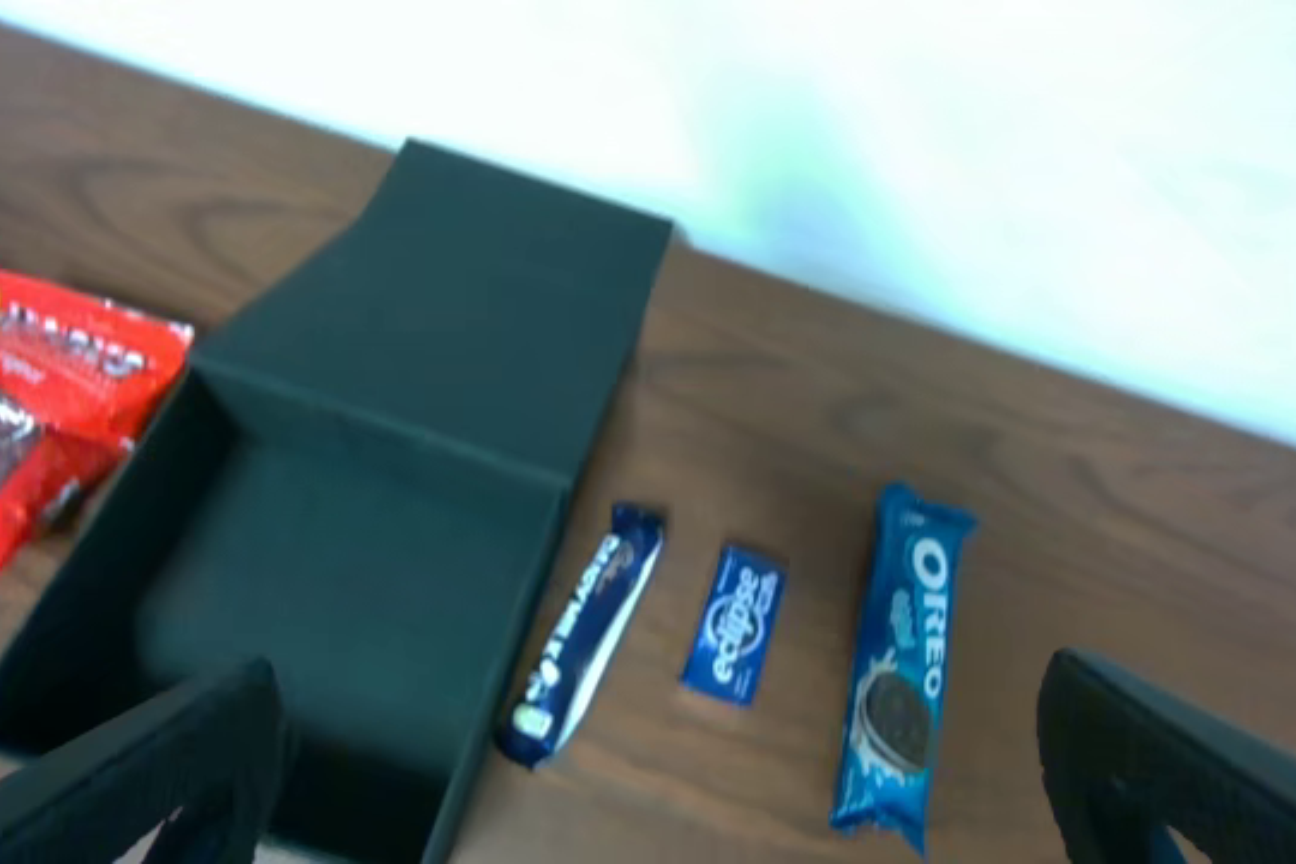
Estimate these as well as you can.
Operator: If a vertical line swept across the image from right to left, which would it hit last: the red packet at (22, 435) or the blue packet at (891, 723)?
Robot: The red packet.
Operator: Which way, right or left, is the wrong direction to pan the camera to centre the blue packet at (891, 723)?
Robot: Left.
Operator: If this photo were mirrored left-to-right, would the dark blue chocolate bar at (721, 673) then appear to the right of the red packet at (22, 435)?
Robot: No.
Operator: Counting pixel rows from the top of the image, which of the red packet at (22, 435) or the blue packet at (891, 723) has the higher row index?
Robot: The blue packet.
